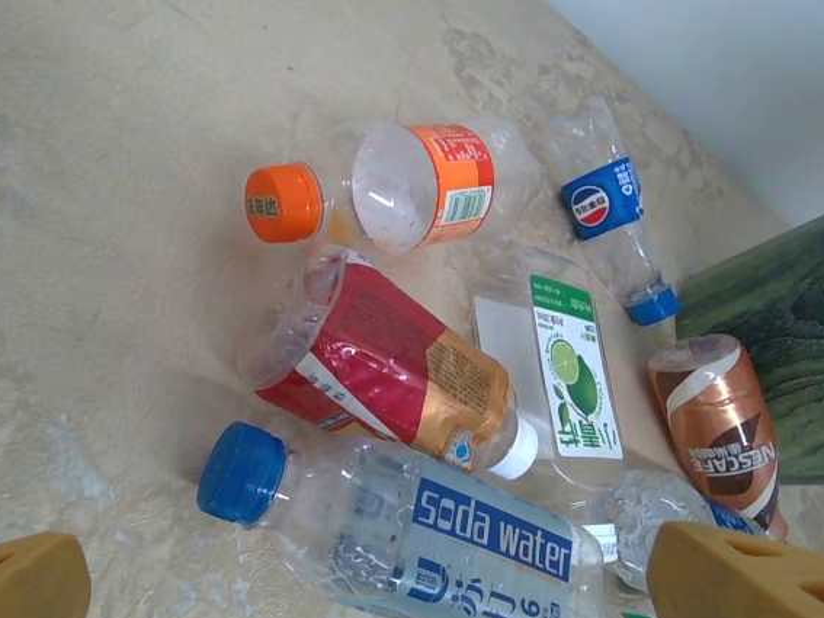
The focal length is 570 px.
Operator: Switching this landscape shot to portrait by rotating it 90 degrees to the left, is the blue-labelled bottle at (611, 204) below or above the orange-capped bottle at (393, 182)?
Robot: Above.
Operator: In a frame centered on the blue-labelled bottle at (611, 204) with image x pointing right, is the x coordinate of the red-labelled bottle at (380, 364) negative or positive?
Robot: Negative.
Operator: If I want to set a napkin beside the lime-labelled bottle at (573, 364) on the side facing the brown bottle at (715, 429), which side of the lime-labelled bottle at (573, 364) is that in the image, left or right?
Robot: Right.
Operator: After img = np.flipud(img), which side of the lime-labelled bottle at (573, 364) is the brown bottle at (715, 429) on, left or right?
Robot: Right.
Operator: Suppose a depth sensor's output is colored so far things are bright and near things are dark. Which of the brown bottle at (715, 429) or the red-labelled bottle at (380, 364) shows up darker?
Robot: The red-labelled bottle.
